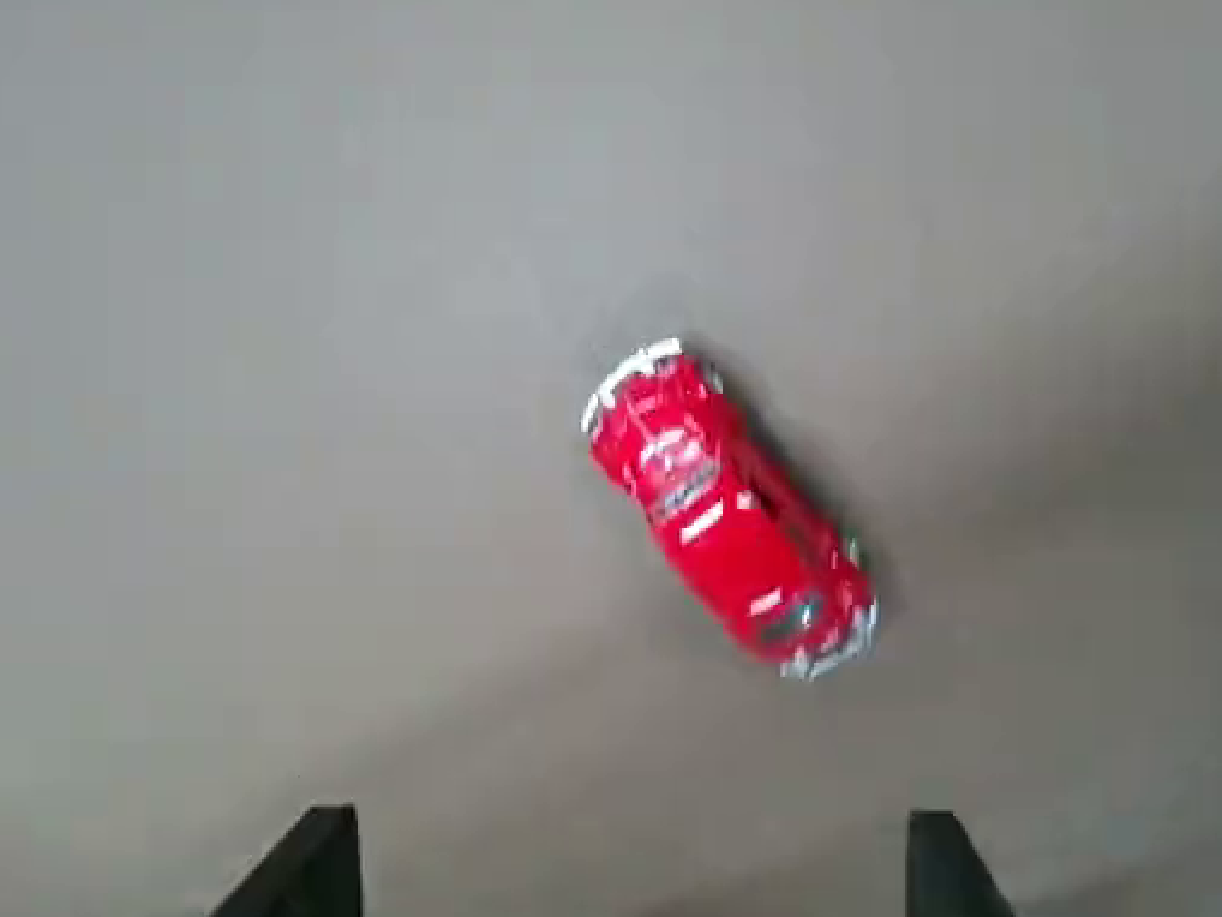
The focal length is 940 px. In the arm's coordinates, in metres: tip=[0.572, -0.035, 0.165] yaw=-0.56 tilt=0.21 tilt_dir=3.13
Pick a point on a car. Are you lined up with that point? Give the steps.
Car: at (771, 567)
Spot straight below the gripper: (752, 578)
Offset right in the image ≈ 0.006 m
Offset up in the image ≈ 0.004 m
Image right, in the arm's axes = (cos(yaw), sin(yaw)) = (cos(-0.56), sin(-0.56)) = (0.847, -0.531)
Image up, in the arm's axes = (-sin(yaw), cos(yaw)) = (0.531, 0.847)
Move = offset right × image right + offset up × image up = 0.006 × (0.847, -0.531) + 0.004 × (0.531, 0.847) = (0.007, 0.000) m
Target = tip + move = (0.572, -0.035) + (0.007, 0.000) = (0.579, -0.035) m
Distance to move = √(0.007² + 0.000²) = 0.007 m
Lined up (within 0.02 m)? 0.007 < 0.02, so yes
